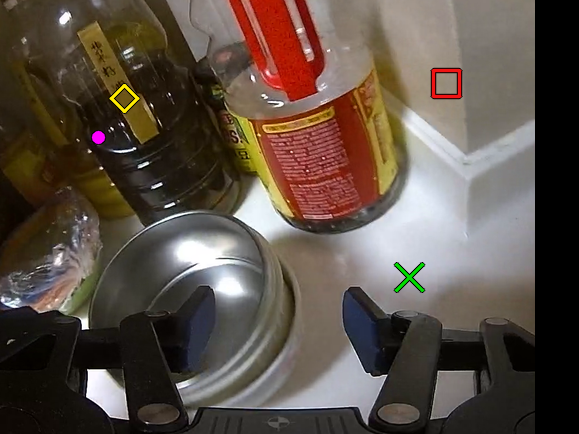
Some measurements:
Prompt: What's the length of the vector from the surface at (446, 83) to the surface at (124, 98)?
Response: about 0.228 m

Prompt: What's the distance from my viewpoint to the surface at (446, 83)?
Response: about 0.236 m

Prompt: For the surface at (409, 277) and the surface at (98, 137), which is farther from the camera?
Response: the surface at (98, 137)

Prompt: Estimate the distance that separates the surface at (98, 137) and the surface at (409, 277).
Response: about 0.272 m

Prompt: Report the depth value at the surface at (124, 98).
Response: about 0.285 m

